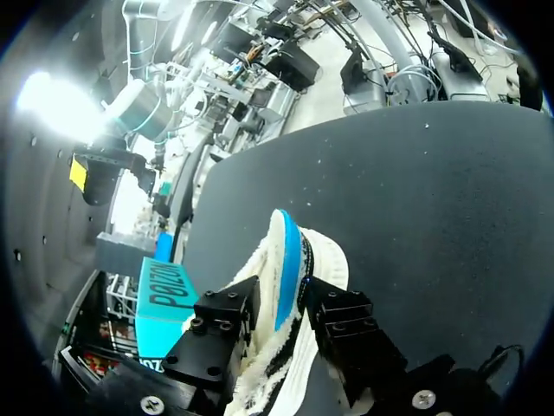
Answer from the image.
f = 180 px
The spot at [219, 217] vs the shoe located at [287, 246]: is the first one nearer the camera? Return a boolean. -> false
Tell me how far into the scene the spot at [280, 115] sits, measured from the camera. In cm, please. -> 171.1
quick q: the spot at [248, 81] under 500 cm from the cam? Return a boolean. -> true
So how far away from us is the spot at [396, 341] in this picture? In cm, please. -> 8.8
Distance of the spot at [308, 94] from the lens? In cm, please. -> 169.3
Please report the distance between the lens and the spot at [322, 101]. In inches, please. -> 57.8
